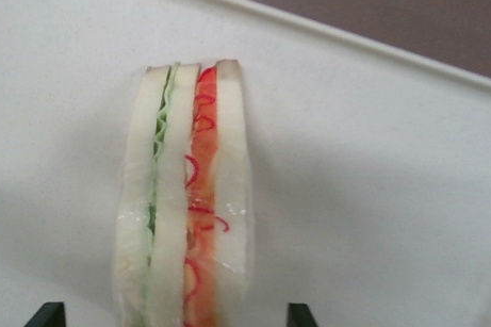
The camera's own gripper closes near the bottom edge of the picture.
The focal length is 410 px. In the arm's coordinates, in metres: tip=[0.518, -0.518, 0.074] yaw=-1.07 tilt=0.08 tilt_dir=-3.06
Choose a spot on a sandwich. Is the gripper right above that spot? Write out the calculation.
Sandwich: pixel (183, 249)
Spot straight below the gripper: (180, 312)
Gap right in the image ≈ 0.002 m
Gap up in the image ≈ 0.029 m
Image right, in the arm's axes = (cos(yaw), sin(yaw)) = (cos(-1.07), sin(-1.07)) = (0.480, -0.877)
Image up, in the arm's axes = (-sin(yaw), cos(yaw)) = (0.877, 0.480)
Move = gap right × image right + gap up × image up = 0.002 × (0.480, -0.877) + 0.029 × (0.877, 0.480) = (0.026, 0.012) m
Goal = tip + move = (0.518, -0.518) + (0.026, 0.012) = (0.544, -0.506) m
Length of the move = √(0.026² + 0.012²) = 0.029 m
Lined up (within 0.02 m)? 0.029 ≥ 0.02, so no
